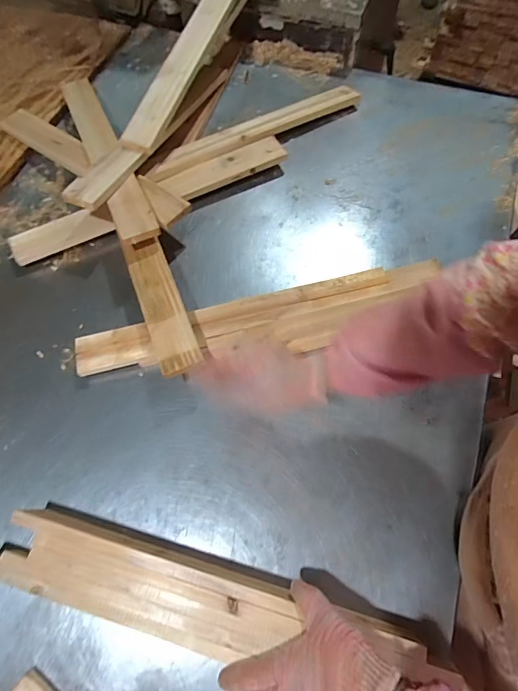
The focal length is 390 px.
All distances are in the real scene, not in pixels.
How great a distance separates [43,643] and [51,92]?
996 mm

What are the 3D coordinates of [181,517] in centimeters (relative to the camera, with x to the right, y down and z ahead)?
(-10.3, 22.8, 51.6)

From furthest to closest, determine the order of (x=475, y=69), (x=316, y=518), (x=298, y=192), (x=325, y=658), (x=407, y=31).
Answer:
1. (x=407, y=31)
2. (x=475, y=69)
3. (x=298, y=192)
4. (x=316, y=518)
5. (x=325, y=658)

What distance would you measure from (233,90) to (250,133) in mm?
182

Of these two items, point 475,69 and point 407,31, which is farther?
point 407,31

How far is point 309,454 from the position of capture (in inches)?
21.85

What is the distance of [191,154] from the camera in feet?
2.383

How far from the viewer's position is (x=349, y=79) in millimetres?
826

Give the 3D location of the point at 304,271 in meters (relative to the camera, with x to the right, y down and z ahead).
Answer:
(0.078, -0.127, 0.663)

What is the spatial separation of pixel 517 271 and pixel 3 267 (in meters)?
0.735

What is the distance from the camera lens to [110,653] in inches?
18.05

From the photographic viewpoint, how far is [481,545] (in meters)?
0.386

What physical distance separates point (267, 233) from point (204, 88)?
0.390 meters

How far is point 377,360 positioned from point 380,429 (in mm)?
192

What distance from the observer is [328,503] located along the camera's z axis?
0.529m

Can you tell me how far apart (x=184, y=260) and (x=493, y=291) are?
0.495 metres

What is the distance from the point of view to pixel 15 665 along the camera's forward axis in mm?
445

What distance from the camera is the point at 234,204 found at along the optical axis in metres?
0.724

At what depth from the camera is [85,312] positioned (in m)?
0.641

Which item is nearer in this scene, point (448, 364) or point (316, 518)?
point (448, 364)

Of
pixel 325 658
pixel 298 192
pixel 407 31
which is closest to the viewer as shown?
pixel 325 658

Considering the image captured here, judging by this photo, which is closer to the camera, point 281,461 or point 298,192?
point 281,461

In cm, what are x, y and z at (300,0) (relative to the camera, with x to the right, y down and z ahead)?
(8.7, -71.5, 80.5)
